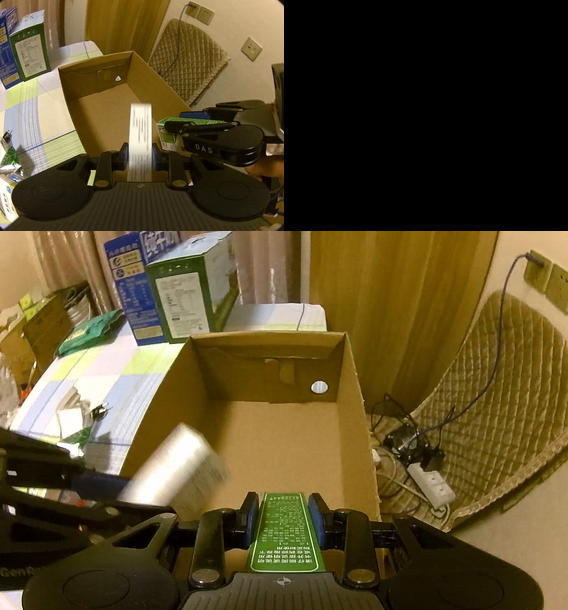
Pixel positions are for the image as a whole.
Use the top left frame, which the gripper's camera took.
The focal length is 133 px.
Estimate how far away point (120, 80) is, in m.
0.413
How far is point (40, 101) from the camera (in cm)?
32.3
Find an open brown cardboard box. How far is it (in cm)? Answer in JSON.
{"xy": [71, 99], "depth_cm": 34.6}
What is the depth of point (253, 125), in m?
0.104
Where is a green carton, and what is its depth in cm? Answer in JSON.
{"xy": [166, 140], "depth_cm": 21.7}
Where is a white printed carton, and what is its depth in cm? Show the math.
Position in the image: (140, 128)
Opposite edges: (128, 142), (151, 142)
Size in the image = 151 - 128 = 23 px
Real size ≈ 2.6 cm
Distance from the camera = focal length · real size / size in the image = 133 · 2.6 / 23 = 15.0 cm
